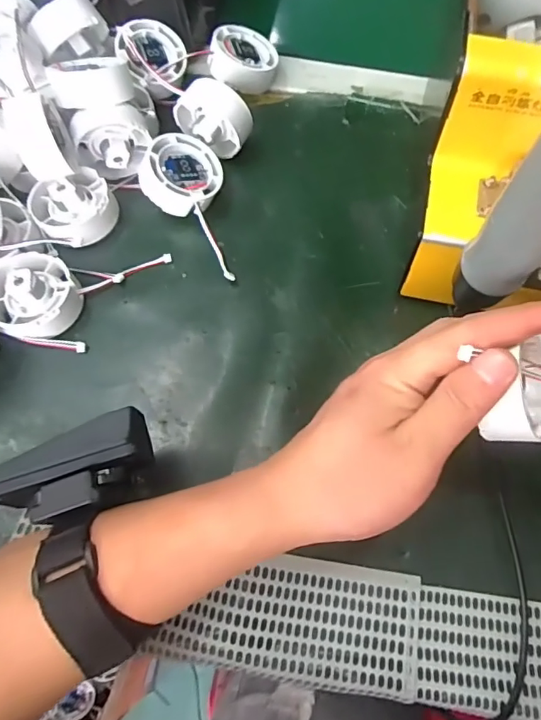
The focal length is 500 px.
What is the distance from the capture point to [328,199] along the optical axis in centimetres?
36.5

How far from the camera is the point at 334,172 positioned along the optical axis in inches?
14.69

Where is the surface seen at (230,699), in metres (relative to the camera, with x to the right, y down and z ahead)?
(-0.032, 0.288, 0.467)

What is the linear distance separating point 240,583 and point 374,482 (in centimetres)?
11.7

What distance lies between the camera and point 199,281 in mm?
357

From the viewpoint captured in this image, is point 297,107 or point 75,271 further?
point 297,107

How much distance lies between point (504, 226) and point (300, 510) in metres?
0.15

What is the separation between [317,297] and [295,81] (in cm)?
21.3

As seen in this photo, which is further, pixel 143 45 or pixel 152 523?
pixel 143 45

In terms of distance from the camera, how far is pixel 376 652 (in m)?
0.27

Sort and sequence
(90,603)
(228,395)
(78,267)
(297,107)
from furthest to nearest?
(297,107) > (78,267) > (228,395) > (90,603)

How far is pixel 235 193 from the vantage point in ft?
1.25

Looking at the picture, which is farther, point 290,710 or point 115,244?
point 290,710

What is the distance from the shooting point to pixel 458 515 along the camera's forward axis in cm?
29.6

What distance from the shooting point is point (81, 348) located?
0.34 m

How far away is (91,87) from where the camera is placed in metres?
0.34

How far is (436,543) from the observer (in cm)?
28.9

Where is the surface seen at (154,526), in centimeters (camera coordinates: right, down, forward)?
(-4.9, 7.1, 23.1)

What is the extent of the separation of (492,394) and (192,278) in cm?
22.8

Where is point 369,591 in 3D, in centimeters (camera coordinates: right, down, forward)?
(5.4, 12.4, 28.1)

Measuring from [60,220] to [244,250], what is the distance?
0.427 ft

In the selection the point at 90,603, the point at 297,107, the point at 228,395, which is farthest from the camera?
the point at 297,107

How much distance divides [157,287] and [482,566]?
0.27 meters
